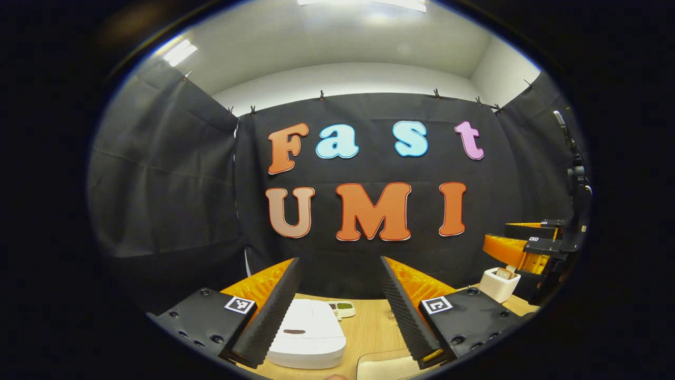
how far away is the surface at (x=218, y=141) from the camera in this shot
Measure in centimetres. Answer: about 87.6 cm
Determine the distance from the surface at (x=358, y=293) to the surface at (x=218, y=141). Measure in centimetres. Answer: about 135.6 cm
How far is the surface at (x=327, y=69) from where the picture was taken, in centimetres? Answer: about 112.8 cm
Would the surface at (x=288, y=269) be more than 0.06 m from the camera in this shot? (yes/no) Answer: yes
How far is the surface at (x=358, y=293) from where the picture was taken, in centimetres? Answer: about 73.9 cm
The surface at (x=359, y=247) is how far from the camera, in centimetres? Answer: about 76.4 cm
